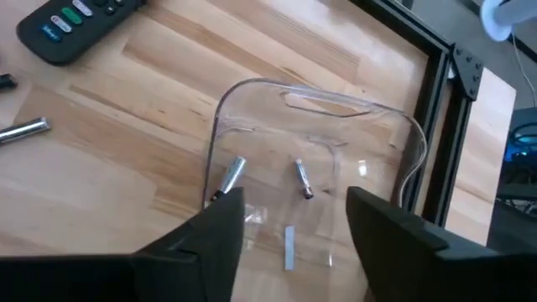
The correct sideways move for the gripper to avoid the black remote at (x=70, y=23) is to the right.
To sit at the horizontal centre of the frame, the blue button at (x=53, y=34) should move right.
